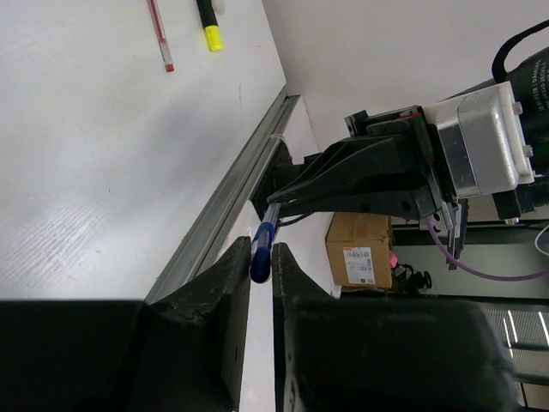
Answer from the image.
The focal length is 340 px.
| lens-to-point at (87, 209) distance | 301 mm. |
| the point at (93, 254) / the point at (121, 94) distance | 163 mm. |
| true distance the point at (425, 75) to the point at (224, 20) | 444 mm. |
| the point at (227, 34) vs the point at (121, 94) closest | The point at (121, 94). |
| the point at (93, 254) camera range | 303 mm. |
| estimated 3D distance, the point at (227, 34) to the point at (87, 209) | 383 mm. |
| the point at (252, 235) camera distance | 561 mm. |
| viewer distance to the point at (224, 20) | 534 mm. |
